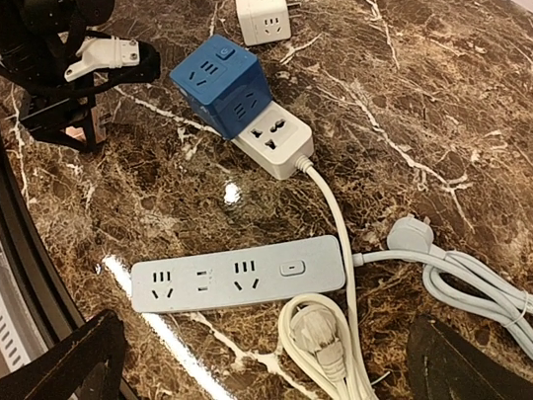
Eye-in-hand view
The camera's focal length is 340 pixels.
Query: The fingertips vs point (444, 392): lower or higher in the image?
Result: higher
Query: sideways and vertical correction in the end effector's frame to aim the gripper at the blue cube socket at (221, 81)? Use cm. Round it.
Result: left 4 cm, up 3 cm
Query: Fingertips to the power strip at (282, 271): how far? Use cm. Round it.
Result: 15 cm
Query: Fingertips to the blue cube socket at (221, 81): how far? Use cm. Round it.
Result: 21 cm
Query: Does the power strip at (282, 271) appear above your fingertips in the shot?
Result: yes
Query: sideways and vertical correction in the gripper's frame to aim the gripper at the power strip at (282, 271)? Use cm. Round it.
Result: right 1 cm, down 9 cm
